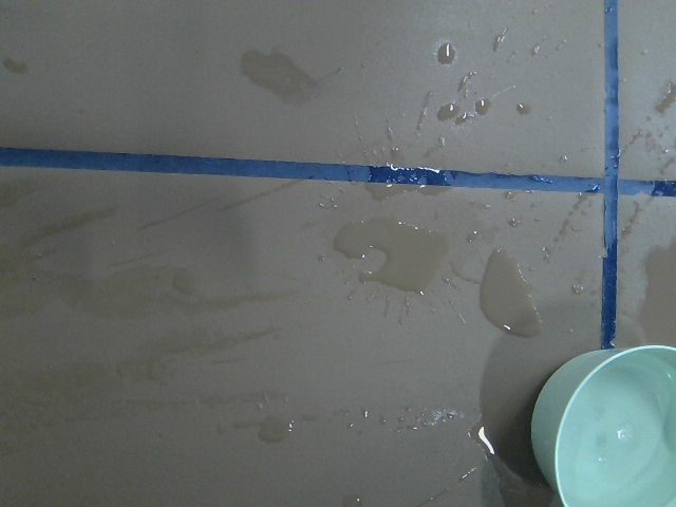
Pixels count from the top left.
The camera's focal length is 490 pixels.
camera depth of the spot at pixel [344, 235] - 29.2 cm
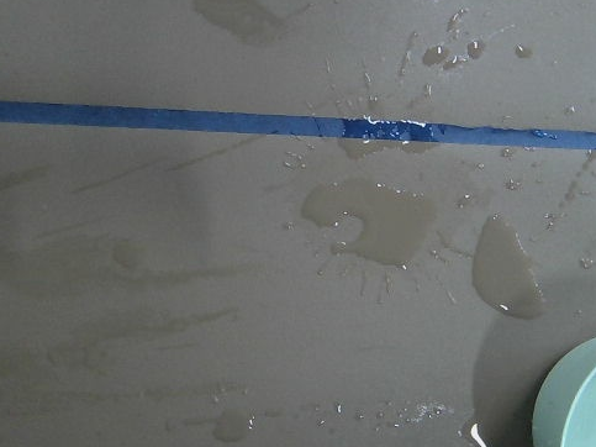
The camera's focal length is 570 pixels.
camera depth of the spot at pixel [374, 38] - 29.5 cm
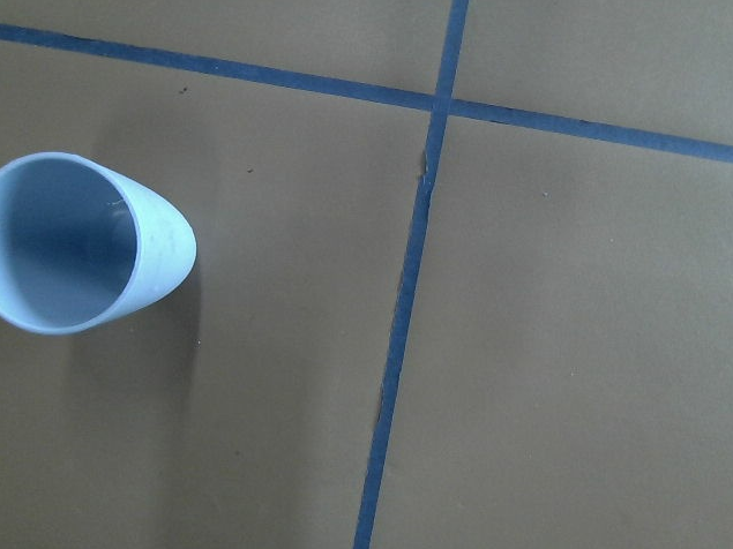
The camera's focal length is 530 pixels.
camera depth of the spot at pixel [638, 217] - 32.7 cm
